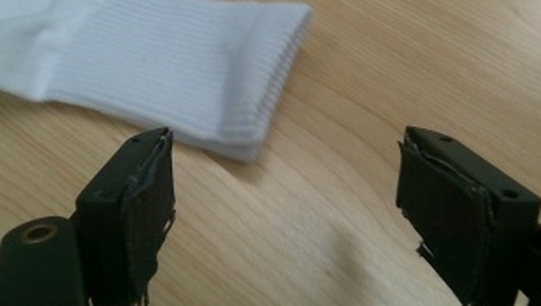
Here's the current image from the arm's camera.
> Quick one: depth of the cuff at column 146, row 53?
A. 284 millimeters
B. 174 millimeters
B
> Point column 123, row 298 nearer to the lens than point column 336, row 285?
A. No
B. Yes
B
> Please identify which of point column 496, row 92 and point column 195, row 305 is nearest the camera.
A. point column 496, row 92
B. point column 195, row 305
B
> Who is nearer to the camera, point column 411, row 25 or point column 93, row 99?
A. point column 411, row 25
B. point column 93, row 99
B
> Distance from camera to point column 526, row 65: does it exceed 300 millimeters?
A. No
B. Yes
A
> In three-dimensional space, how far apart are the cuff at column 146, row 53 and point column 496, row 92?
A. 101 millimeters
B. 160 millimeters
B
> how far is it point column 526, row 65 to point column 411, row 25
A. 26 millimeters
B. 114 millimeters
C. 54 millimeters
C
